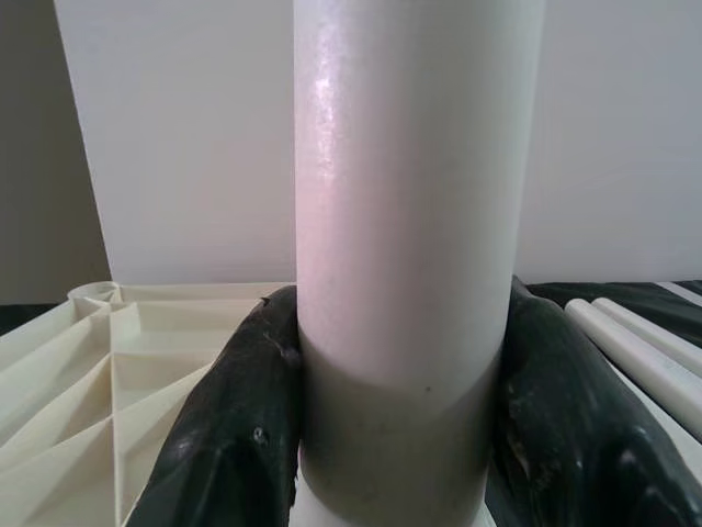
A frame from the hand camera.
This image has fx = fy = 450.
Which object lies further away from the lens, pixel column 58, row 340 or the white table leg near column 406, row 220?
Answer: Pixel column 58, row 340
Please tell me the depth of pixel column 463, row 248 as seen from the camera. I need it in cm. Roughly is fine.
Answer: 6 cm
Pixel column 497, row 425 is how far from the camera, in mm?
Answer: 69 mm
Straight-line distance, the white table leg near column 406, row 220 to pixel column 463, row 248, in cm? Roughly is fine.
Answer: 1 cm
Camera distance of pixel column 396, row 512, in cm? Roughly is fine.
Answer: 7 cm
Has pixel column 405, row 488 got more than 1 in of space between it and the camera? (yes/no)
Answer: Yes
